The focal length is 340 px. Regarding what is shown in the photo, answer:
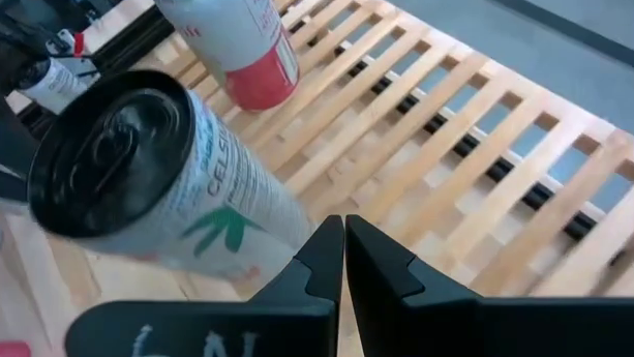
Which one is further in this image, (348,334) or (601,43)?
(601,43)

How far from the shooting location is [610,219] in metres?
0.193

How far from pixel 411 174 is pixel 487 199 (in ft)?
0.164

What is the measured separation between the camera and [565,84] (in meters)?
1.278

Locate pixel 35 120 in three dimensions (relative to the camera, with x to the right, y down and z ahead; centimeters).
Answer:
(-49.8, -10.3, 58.8)

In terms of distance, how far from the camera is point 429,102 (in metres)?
0.250

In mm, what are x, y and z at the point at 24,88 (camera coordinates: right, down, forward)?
(-357, -110, 404)

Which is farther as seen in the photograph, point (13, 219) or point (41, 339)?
point (13, 219)

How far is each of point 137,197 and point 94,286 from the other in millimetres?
460

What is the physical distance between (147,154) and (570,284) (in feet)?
0.720

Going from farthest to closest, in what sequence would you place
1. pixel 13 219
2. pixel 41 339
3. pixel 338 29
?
1. pixel 13 219
2. pixel 41 339
3. pixel 338 29

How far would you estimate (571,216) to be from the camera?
199 mm

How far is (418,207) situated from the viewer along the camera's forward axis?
0.732 ft

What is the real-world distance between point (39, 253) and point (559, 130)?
25.42 inches

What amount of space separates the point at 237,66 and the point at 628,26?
1762mm

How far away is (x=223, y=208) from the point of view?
107 mm

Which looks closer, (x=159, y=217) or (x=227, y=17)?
(x=159, y=217)

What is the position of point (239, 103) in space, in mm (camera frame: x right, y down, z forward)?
(-62, -60, 269)

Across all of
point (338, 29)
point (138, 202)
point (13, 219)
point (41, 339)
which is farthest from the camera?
point (13, 219)

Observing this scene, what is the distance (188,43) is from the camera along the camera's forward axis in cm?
21.3

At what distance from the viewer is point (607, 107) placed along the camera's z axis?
1209 mm

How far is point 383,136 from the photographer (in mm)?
256

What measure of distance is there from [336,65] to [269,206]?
0.603 ft
